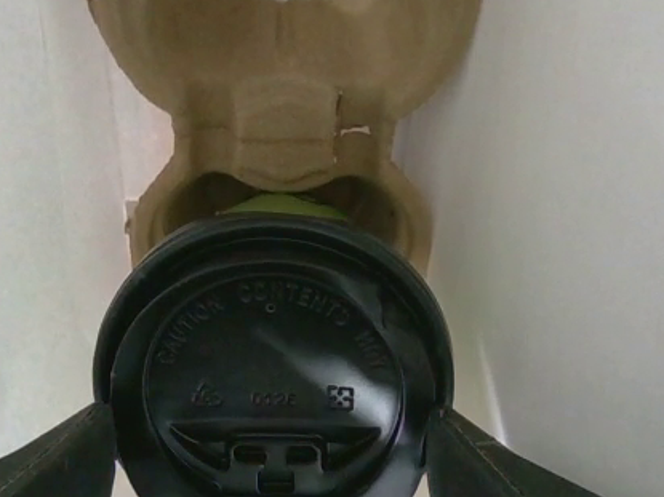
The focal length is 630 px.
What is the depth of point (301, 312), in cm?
14.4
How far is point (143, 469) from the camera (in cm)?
14.6
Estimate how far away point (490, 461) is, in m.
0.104
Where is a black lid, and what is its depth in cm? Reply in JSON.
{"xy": [264, 363], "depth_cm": 14.6}
